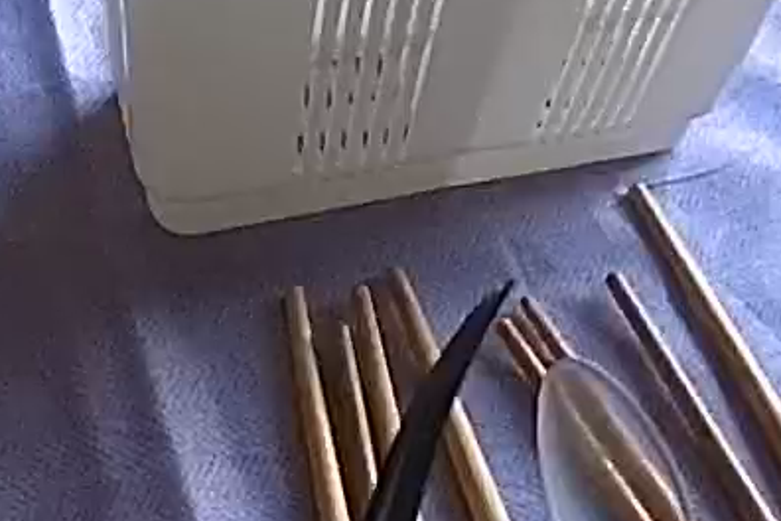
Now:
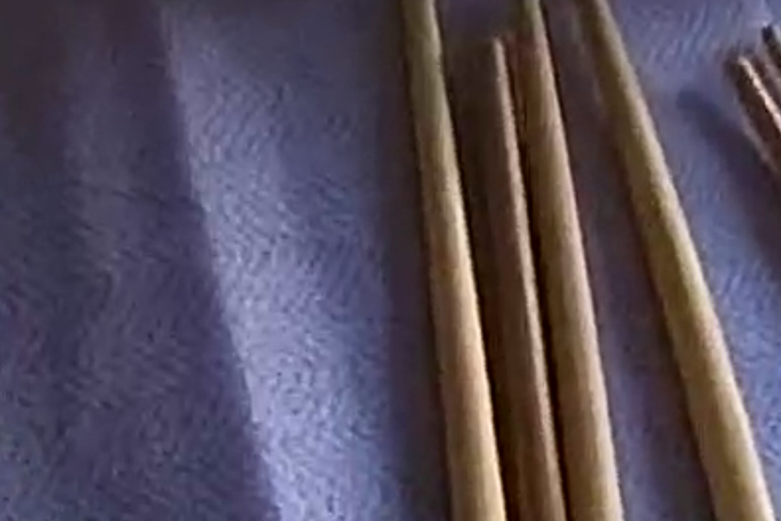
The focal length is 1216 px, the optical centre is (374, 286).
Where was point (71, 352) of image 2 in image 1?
out of view
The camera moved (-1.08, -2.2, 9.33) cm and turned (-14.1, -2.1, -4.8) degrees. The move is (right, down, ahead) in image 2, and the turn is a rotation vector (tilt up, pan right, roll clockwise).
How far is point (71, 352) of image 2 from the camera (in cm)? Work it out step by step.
Same point in image 1: out of view, so can't triangulate
Depth ≈ 13.9 cm
